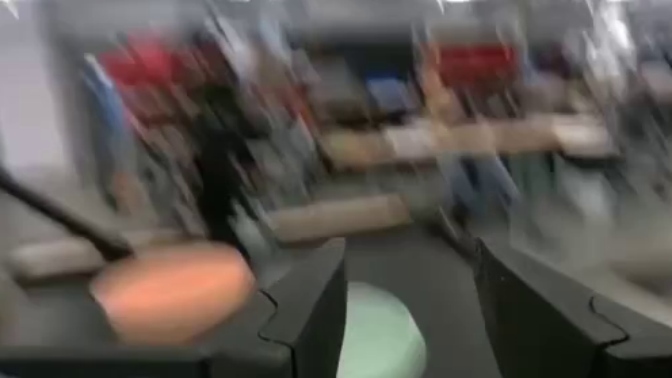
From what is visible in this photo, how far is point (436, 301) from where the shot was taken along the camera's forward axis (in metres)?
0.509

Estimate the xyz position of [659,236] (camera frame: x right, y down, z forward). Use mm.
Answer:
(1888, 278, 2398)

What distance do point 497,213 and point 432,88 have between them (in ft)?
3.134

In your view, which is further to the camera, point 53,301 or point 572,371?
point 53,301

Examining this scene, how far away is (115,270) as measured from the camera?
0.672 meters

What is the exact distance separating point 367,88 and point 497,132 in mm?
1619

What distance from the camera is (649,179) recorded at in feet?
10.811

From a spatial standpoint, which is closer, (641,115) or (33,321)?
(33,321)

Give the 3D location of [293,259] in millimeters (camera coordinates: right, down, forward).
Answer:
(-63, 106, 669)

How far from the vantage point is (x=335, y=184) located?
367.7 cm

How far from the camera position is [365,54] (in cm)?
385.7

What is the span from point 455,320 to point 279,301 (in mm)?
438

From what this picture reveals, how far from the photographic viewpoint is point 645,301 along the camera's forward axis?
1787 mm

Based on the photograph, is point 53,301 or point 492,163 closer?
point 53,301

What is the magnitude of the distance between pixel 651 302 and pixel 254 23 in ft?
11.457

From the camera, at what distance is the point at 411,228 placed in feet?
2.460

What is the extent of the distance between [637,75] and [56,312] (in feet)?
12.821

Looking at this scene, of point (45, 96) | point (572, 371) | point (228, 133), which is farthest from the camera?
point (45, 96)

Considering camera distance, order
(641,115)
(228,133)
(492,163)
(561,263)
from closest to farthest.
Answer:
(228,133) < (561,263) < (492,163) < (641,115)

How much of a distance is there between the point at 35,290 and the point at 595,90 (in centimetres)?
367.2

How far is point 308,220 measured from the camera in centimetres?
78.5

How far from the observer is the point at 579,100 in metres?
3.265

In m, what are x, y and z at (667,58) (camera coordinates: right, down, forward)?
(2.704, -1.062, 3.306)
